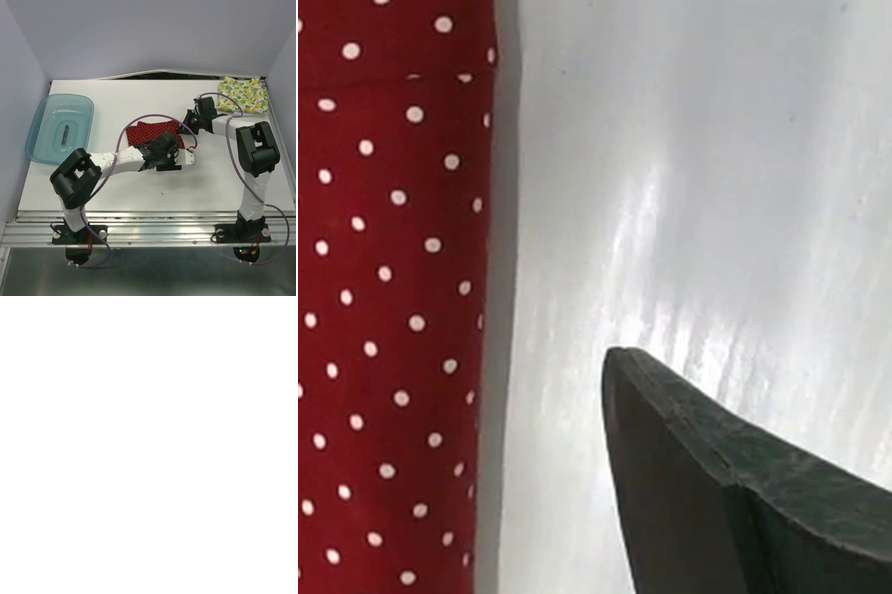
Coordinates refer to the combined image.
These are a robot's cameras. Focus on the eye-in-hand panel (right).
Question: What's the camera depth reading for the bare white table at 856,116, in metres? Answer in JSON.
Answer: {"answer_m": 0.170}

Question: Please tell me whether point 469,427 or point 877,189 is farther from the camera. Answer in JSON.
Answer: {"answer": "point 469,427"}

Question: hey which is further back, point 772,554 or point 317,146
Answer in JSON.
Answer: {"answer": "point 317,146"}

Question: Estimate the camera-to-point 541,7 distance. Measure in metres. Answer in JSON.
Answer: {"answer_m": 0.179}

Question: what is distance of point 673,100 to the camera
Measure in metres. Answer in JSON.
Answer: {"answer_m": 0.178}

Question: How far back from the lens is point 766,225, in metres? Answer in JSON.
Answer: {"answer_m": 0.181}

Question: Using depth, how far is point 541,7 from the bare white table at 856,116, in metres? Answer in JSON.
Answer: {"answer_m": 0.064}

